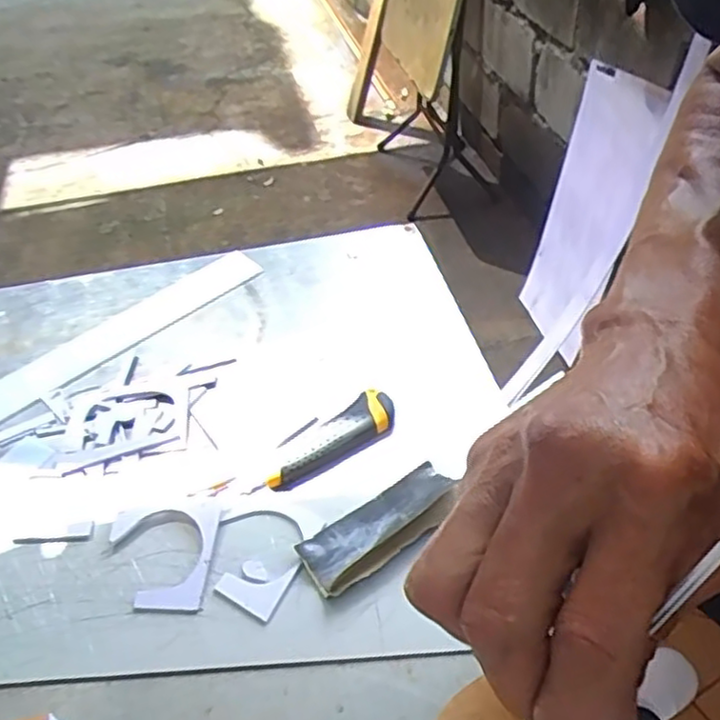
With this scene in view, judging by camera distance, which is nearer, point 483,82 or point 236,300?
point 236,300

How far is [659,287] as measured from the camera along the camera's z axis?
10.10 inches

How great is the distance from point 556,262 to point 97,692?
1.52 metres

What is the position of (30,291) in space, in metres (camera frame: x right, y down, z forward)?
(-0.372, -0.077, 0.771)

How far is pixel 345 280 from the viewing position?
808mm

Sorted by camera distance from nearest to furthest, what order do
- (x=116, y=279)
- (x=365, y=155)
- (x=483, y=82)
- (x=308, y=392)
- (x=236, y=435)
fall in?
(x=236, y=435) < (x=308, y=392) < (x=116, y=279) < (x=483, y=82) < (x=365, y=155)

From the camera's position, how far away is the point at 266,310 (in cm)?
73.8

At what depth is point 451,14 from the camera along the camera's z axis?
1.82 meters

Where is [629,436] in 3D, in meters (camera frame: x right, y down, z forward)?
(0.069, 0.020, 0.174)

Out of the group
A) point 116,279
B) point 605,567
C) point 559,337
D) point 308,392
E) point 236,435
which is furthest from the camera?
point 559,337

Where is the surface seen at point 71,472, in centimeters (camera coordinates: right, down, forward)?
(-25.2, 9.9, 59.5)

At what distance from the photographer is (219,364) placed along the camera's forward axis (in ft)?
2.23

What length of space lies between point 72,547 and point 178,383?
18.2cm

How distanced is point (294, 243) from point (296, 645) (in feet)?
1.59

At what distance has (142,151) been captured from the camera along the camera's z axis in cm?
251.4

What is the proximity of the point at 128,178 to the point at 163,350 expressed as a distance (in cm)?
194.9

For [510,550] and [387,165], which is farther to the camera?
[387,165]

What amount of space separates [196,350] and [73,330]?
0.479 ft

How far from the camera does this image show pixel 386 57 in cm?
266.5

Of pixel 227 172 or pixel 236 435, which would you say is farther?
pixel 227 172

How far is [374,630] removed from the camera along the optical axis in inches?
18.96

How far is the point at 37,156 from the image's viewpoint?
255.4cm

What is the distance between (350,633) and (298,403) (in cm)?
25.8
